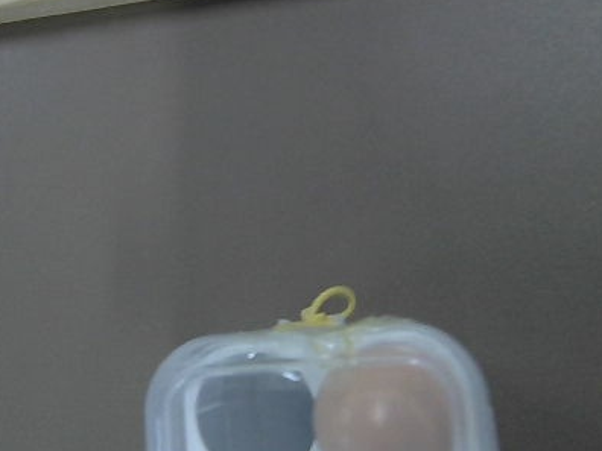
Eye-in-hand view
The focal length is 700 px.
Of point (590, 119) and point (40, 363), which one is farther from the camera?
Point (40, 363)
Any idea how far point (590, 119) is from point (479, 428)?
11.9 centimeters
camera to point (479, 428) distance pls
22.2 centimeters
